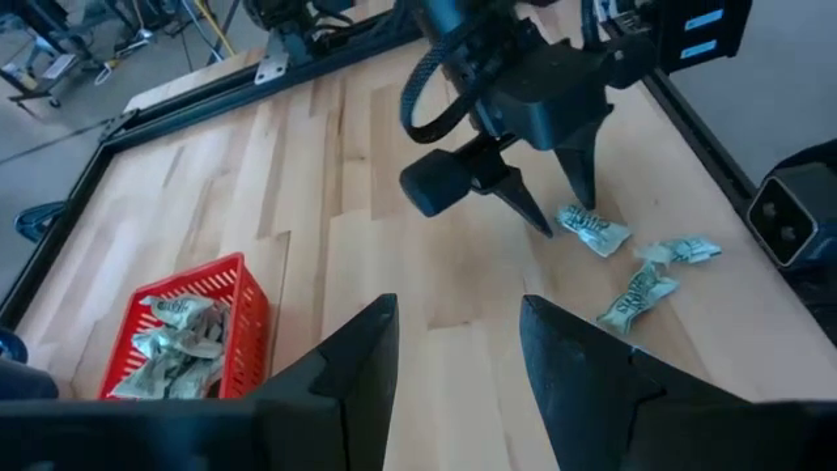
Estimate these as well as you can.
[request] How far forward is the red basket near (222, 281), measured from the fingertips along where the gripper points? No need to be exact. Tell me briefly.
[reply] Around 23 cm to go.
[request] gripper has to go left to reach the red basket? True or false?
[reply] true
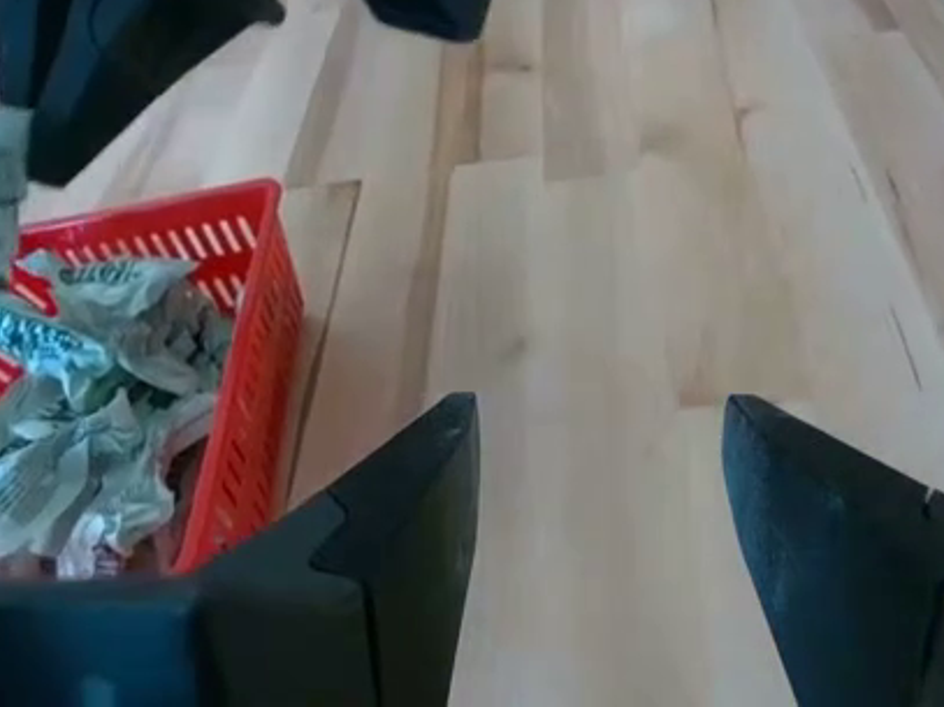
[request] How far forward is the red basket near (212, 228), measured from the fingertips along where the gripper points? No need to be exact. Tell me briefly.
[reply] Around 18 cm to go.
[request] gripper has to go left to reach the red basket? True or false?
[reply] true
